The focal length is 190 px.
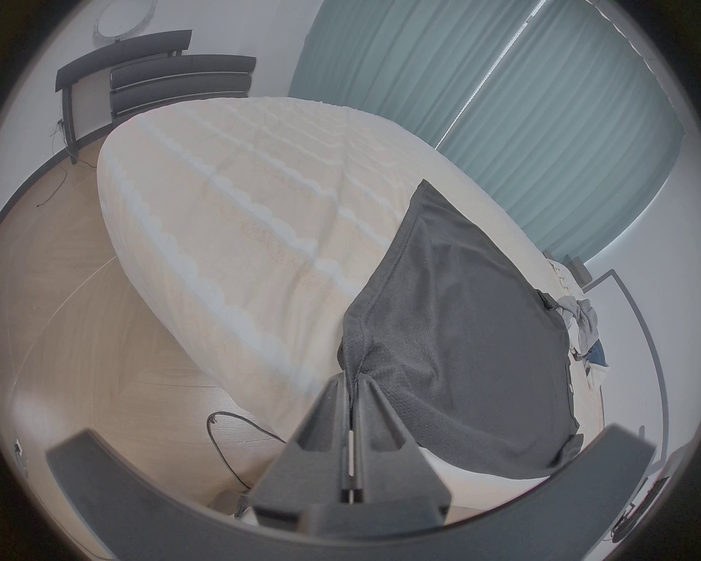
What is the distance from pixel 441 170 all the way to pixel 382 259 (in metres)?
0.633

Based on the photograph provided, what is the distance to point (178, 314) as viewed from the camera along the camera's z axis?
4.25 inches

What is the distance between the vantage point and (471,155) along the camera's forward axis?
112.6 cm

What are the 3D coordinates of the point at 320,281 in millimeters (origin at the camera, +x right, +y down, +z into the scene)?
(-22, 0, 144)

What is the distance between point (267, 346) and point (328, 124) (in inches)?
19.97

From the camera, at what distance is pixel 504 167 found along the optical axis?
1043 mm

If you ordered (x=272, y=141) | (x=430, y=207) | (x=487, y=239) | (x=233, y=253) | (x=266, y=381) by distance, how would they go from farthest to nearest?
1. (x=487, y=239)
2. (x=430, y=207)
3. (x=272, y=141)
4. (x=233, y=253)
5. (x=266, y=381)

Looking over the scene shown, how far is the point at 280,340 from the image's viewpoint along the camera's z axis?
11.3 centimetres

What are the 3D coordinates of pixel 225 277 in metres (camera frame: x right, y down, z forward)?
(-0.086, -0.003, 0.116)

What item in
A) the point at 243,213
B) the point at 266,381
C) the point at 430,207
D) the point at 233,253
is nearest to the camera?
the point at 266,381

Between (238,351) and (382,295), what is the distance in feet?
0.368

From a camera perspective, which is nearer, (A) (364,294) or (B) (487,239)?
(A) (364,294)

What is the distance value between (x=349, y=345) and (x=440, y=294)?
0.122 meters

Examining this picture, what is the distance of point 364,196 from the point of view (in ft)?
0.782

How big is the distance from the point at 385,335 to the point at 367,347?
2.3cm

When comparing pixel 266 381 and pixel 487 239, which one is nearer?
pixel 266 381

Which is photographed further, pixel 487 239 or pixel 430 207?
pixel 487 239

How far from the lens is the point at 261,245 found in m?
0.138

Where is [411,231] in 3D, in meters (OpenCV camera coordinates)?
(0.073, -0.059, 0.216)

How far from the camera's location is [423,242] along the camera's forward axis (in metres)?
0.212

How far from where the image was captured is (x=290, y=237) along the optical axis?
15.3 cm

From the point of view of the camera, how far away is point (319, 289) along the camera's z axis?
14.0 cm

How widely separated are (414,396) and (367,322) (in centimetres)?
6.1
